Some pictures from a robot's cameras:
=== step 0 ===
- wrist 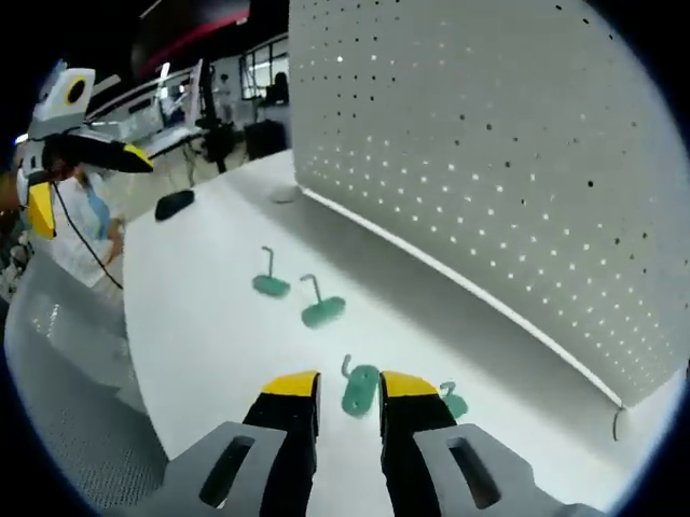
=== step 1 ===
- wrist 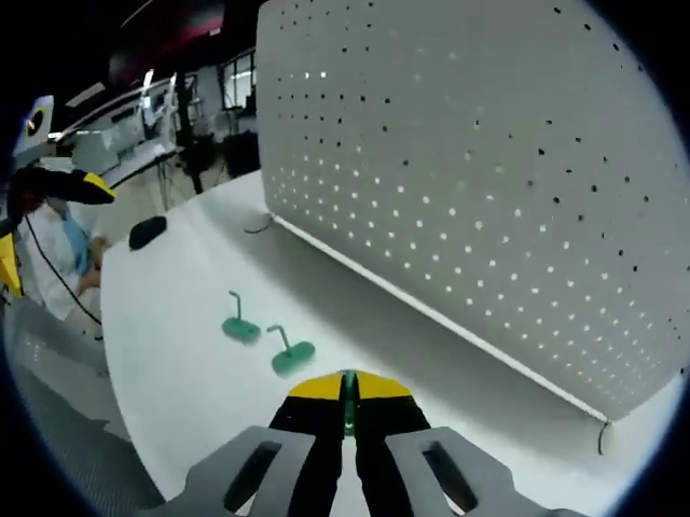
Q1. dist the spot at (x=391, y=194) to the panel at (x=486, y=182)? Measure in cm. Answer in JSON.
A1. {"result_cm": 9.2}

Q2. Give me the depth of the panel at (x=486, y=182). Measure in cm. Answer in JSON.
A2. {"result_cm": 14.4}

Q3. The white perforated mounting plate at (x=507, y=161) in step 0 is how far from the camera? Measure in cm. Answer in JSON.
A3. {"result_cm": 14.7}

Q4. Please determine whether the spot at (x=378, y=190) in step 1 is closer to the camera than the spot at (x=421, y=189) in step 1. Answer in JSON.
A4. {"result": false}

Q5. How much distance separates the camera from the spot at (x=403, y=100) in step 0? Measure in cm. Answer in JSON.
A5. {"result_cm": 18.1}

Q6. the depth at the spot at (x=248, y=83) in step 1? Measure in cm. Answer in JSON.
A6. {"result_cm": 360.3}

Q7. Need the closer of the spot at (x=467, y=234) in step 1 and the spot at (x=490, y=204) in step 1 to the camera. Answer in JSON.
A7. {"result": "spot at (x=490, y=204) in step 1"}

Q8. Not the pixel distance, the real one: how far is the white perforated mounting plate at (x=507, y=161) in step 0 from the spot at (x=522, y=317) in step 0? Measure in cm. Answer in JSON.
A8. {"result_cm": 17.3}

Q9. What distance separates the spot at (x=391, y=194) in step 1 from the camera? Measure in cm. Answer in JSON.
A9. {"result_cm": 20.9}

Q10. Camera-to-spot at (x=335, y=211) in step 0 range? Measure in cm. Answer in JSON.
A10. {"result_cm": 35.2}

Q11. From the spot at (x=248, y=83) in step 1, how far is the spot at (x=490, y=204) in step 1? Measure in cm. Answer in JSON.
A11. {"result_cm": 592.6}

